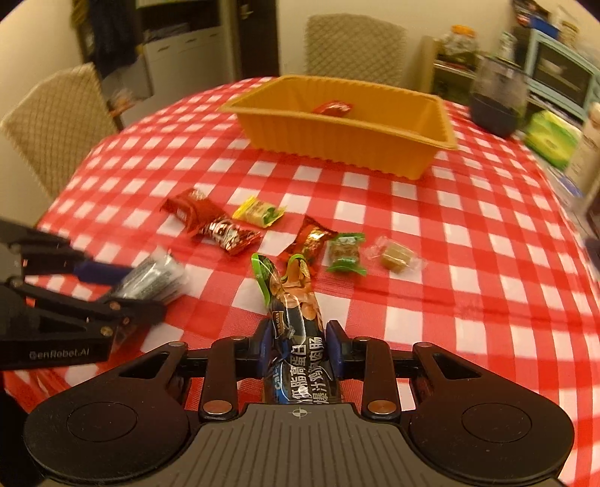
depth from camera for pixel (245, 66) 8.9 feet
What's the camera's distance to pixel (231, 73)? 8.7 feet
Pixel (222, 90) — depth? 1.9 feet
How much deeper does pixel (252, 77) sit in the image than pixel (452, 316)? 8.5 feet
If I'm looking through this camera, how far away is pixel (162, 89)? 6.2 feet
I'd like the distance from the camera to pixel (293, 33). 3.6 feet
